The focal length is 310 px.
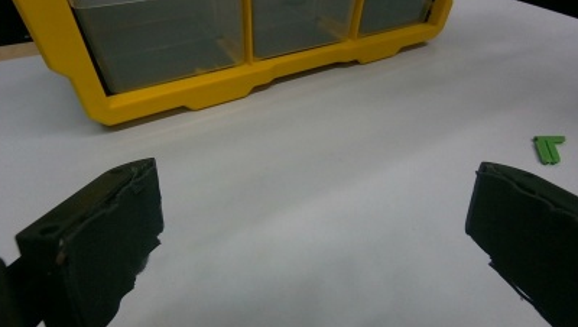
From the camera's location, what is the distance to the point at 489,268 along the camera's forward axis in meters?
0.176

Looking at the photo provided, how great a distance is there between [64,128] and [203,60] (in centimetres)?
11.9

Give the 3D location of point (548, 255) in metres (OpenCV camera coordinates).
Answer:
(0.055, 0.019, 0.067)

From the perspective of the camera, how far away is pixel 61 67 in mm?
192

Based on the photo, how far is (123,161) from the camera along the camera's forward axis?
21.7 centimetres

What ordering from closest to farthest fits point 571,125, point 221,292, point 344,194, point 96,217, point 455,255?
point 96,217 < point 221,292 < point 455,255 < point 344,194 < point 571,125

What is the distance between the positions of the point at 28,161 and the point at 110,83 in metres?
0.077

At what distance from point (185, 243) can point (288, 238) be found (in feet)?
0.191

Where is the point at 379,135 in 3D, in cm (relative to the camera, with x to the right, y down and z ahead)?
(7.3, -2.3, 25.6)

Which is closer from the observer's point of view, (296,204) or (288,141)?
(296,204)

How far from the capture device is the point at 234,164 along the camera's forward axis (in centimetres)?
22.2

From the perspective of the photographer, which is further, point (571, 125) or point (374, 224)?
point (571, 125)

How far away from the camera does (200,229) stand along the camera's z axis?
0.598 ft

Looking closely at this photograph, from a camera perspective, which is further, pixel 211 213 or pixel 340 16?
pixel 340 16

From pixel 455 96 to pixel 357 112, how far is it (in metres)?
0.109

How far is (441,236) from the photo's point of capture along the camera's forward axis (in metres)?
0.190

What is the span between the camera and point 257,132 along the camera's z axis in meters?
0.249

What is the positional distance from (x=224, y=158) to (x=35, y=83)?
203 millimetres

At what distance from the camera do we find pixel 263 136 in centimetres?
24.6

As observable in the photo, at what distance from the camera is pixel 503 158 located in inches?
9.64

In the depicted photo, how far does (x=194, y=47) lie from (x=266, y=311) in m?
0.198

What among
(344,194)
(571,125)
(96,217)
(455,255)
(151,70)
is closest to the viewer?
(96,217)

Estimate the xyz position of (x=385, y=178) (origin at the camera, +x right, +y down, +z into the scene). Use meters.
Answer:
(0.067, 0.011, 0.222)
